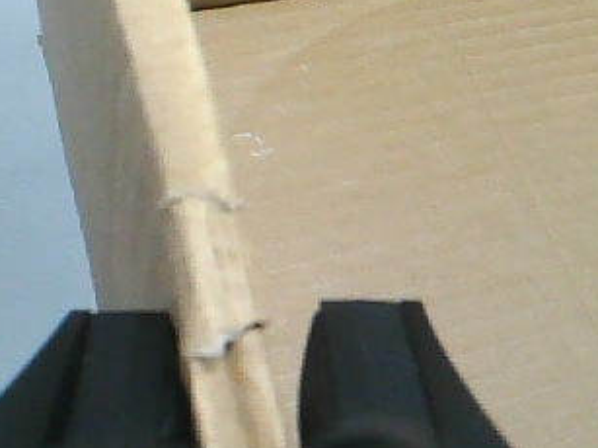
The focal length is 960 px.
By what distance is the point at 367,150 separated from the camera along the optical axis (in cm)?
33.7

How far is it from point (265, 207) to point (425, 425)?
0.236 metres

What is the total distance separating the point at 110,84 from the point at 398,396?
48 millimetres

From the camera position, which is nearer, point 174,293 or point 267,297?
point 174,293

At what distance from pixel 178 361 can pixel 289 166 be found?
23.7 centimetres

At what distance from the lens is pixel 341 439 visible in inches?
3.34

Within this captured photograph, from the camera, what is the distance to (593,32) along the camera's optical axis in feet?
1.246

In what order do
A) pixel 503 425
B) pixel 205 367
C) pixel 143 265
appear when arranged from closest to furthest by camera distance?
1. pixel 205 367
2. pixel 143 265
3. pixel 503 425

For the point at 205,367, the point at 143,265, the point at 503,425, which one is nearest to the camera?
the point at 205,367

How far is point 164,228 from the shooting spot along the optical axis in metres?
0.094

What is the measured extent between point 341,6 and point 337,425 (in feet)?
0.935

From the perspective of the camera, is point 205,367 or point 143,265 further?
point 143,265

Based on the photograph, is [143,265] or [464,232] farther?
[464,232]

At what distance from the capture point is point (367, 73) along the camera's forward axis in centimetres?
35.2

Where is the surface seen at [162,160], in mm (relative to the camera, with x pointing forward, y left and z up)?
(94, 13, 6)

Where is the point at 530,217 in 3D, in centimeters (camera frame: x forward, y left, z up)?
(34.3, -8.0, 0.3)

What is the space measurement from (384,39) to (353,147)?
50mm

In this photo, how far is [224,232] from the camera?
0.306 ft

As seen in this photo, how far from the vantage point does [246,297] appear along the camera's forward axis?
0.093 m

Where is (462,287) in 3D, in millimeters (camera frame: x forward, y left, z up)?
(323, -53, -20)

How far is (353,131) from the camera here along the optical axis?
1.112ft

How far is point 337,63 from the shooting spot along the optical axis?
0.351 metres

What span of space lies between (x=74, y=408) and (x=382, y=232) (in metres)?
0.238
